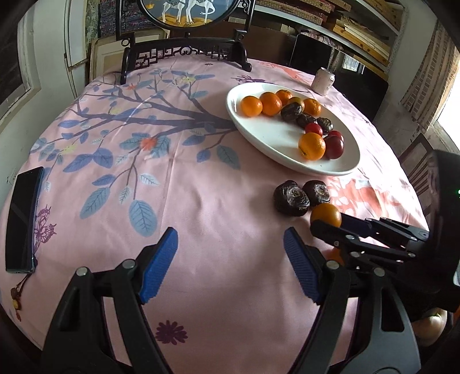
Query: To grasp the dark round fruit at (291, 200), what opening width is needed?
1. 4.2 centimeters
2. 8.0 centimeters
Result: 1.
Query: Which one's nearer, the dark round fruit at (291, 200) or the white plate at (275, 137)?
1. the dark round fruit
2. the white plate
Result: 1.
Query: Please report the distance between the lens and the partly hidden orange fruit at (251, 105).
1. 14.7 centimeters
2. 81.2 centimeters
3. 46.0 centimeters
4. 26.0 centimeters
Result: 4.
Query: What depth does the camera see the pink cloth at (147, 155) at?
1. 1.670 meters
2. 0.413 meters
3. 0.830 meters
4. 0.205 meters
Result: 4.
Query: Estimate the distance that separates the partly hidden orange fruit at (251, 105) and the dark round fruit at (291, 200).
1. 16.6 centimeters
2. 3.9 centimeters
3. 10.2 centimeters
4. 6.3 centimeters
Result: 1.
